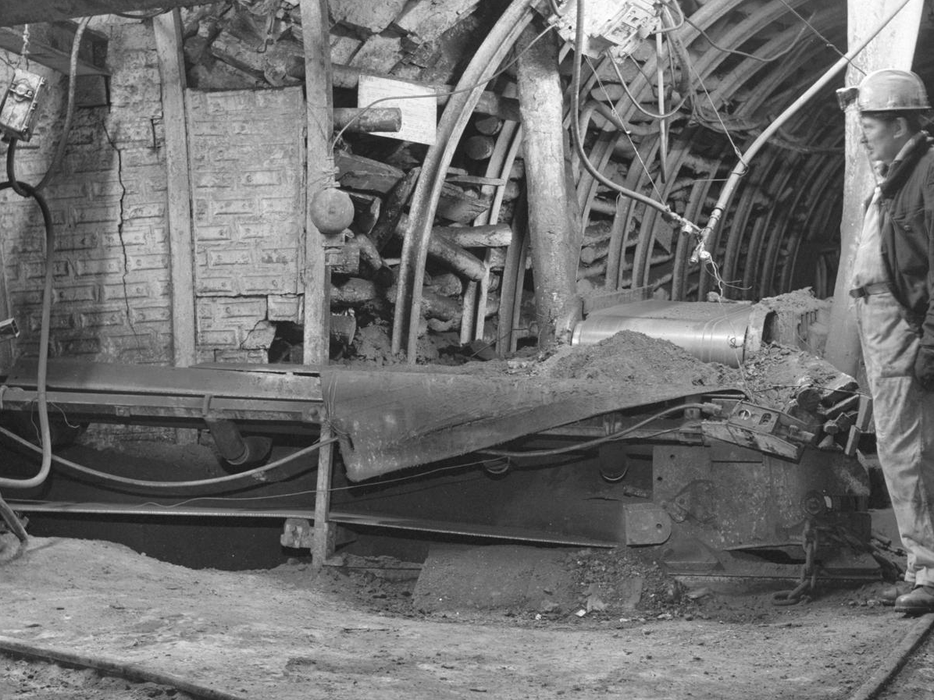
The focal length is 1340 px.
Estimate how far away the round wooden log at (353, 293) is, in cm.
901.6
